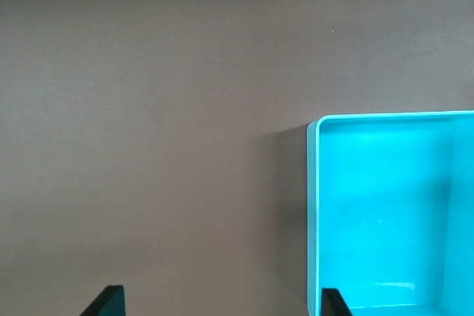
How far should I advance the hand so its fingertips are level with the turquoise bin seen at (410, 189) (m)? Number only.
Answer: 0.339
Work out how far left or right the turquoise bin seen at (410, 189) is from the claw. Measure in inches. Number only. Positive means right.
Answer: +10.2
